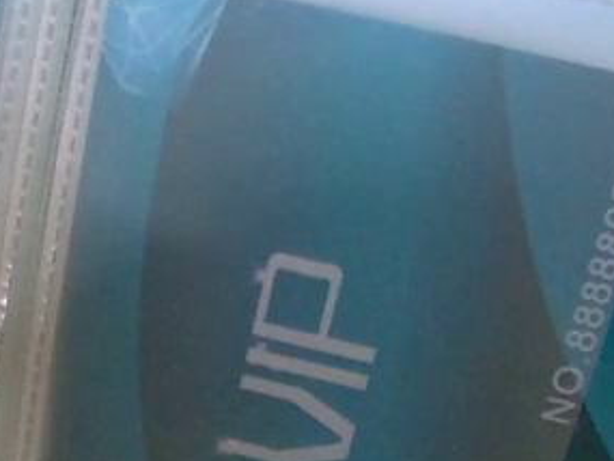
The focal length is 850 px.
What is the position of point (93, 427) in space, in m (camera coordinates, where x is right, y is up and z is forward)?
(-0.020, -0.019, 0.080)

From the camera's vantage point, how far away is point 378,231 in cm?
7.5

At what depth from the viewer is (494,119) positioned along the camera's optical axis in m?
0.073

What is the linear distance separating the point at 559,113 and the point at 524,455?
0.031 metres

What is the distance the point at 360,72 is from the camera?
73 mm

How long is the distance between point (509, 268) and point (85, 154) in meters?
0.039

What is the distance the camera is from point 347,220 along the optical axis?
75mm

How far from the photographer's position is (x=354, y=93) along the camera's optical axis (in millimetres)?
73

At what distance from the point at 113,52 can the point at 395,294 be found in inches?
1.28

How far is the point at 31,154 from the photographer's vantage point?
7.9 cm

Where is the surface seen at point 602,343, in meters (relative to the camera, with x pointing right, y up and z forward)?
(0.026, -0.010, 0.075)

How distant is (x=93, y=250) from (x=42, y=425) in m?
0.019

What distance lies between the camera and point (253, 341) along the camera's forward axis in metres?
0.077

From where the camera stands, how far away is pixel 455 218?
7.4cm

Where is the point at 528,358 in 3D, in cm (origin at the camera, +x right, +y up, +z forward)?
(2.0, -1.1, 7.6)

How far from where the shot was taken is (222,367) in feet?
0.254
